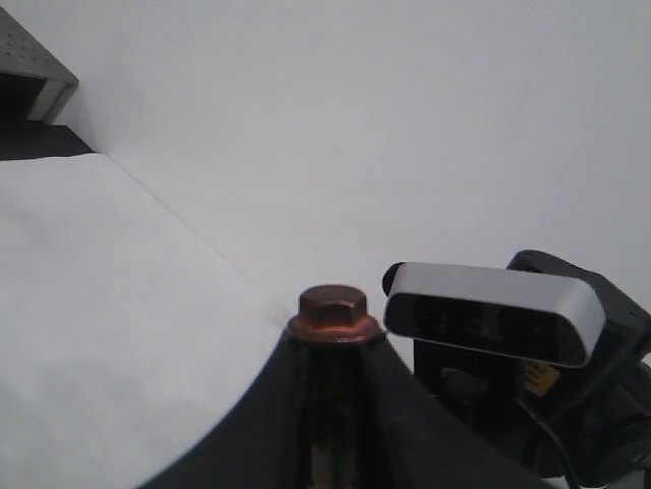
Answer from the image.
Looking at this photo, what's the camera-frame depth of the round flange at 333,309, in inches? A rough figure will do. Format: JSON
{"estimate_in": 4}

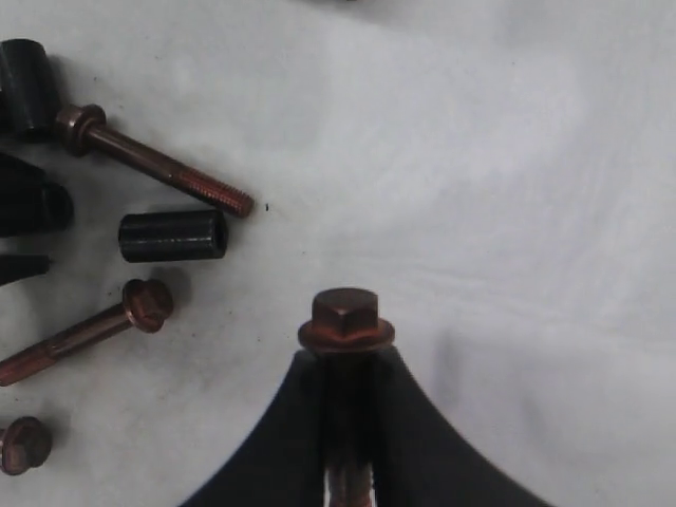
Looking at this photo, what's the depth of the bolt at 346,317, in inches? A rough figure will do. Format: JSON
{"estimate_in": 4}

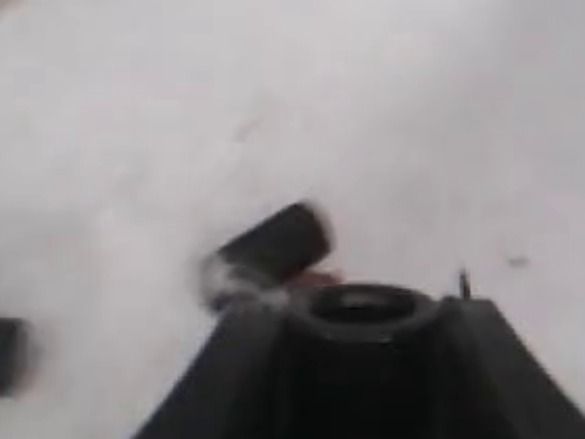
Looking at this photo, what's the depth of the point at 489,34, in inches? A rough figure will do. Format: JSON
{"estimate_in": 17}

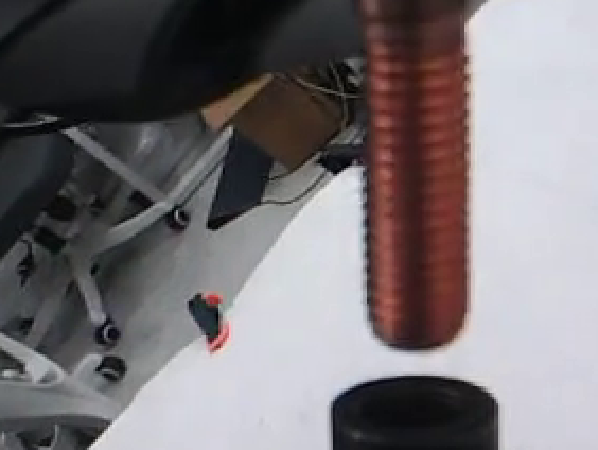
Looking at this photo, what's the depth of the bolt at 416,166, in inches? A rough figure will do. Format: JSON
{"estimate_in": 4}

